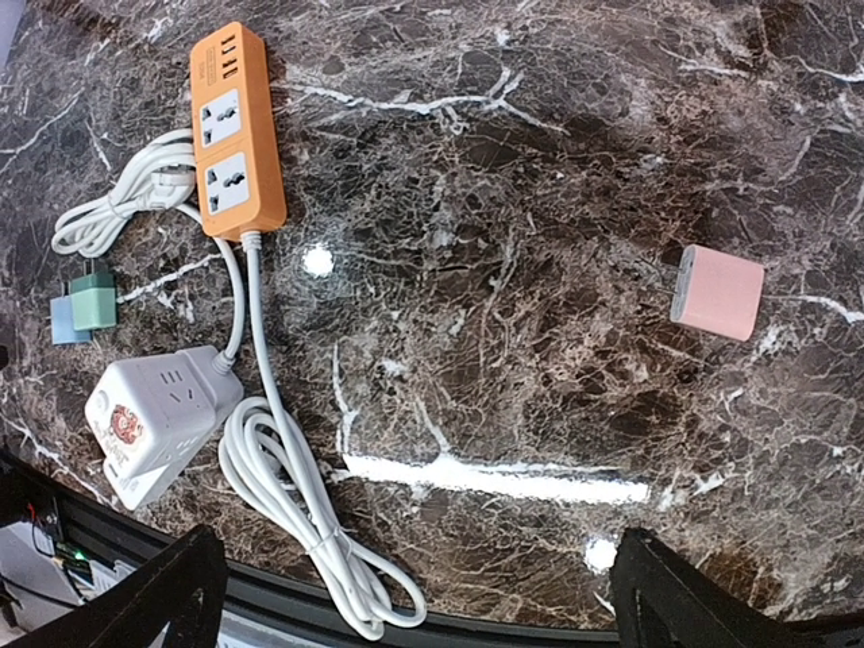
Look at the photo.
Q1. What's the remaining forward stroke to the light blue plug block located at (64, 334)?
A1. Around 23.0 cm

Q2. how far left-right is the light blue plug block located at (64, 334) relative to the hand
A2. Left: 31.8 cm

